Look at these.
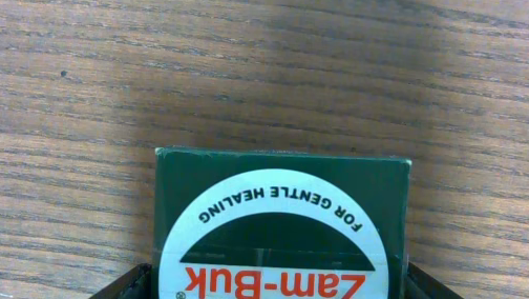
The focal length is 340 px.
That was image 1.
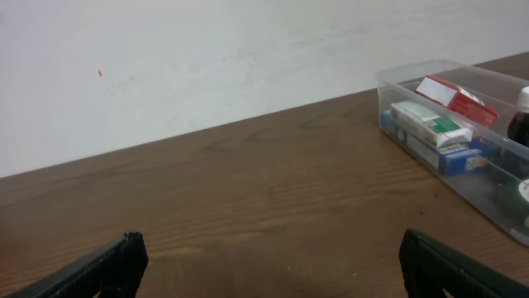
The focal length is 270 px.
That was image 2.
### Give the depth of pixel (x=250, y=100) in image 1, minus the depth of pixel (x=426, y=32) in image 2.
-0.500 metres

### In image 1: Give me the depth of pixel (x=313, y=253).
0.079 metres

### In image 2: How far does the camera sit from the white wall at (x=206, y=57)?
0.553 metres

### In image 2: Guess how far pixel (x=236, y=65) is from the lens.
0.570 metres

